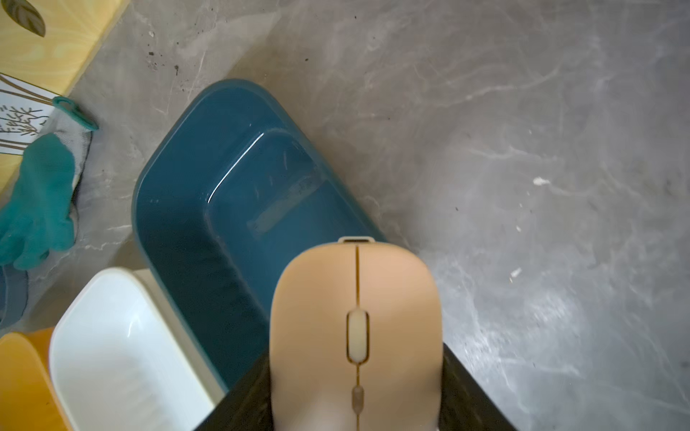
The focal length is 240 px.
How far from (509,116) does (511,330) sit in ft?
0.512

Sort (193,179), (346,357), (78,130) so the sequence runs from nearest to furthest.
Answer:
(346,357) → (193,179) → (78,130)

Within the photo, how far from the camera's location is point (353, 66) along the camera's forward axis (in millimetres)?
217

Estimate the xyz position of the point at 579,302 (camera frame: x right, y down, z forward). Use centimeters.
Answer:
(17.0, 6.0, 17.9)

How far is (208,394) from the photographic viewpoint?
189 millimetres

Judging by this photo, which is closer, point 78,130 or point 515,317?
point 515,317

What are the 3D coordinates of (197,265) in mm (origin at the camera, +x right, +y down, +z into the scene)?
(-142, 43, 223)

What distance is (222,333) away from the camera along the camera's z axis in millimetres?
203

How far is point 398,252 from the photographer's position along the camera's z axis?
0.079 meters

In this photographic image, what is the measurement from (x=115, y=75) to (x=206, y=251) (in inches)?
9.66

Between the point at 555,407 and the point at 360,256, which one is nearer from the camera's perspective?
the point at 360,256

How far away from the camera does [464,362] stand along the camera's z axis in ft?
0.660

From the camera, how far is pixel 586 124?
175 mm

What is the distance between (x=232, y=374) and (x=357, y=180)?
0.179 meters

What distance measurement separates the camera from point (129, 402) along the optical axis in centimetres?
26.4

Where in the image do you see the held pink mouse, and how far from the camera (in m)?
(354, 318), 0.074 m

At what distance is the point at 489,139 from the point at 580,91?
6.6 cm

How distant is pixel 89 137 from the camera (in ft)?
0.992
